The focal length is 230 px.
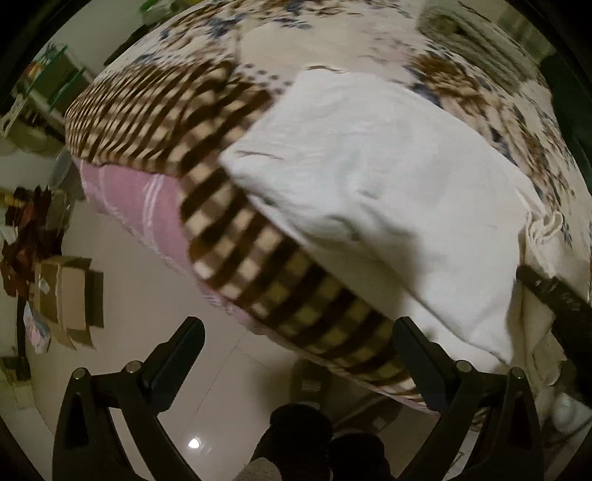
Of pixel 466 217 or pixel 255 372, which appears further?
pixel 255 372

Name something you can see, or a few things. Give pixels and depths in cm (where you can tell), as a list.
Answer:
- pink sheet [136,195]
- shiny tiled floor [147,296]: 69.1 cm

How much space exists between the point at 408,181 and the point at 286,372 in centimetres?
63.7

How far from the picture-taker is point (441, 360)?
6.6 centimetres

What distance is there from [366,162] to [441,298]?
11.1cm

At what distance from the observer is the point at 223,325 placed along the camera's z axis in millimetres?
652

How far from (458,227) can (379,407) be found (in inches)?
27.61

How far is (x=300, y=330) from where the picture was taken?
0.155m

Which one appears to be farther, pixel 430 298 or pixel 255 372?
pixel 255 372

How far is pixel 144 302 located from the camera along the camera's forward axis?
68.8cm

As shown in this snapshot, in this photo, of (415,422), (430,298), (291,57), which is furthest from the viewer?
(415,422)

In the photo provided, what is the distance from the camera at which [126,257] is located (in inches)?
28.67

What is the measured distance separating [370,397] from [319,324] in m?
0.657

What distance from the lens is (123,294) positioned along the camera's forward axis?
703mm

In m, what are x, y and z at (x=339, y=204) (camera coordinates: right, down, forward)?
(0.026, -0.031, 0.142)

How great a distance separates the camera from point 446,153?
161mm

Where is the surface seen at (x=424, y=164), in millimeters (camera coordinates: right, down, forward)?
(103, -72, 155)

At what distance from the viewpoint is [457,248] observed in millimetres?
143
